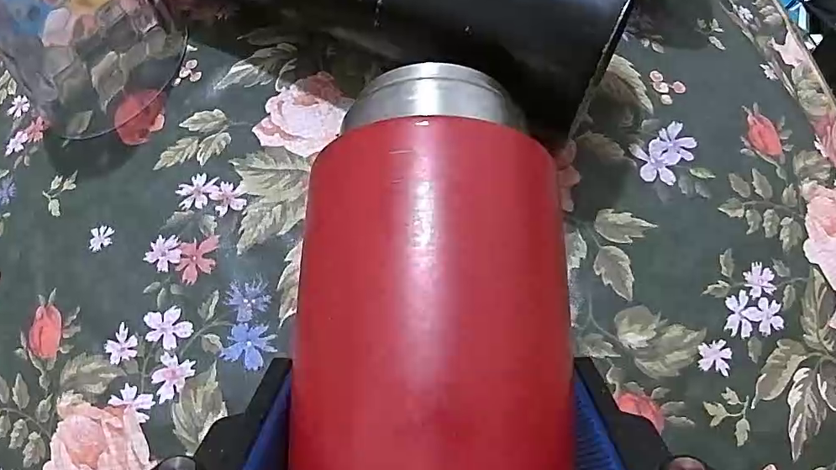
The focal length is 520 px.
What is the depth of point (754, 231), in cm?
15.7
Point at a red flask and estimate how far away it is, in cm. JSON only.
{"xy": [430, 434], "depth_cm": 8.2}
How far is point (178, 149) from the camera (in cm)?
16.7
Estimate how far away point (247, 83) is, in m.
0.178
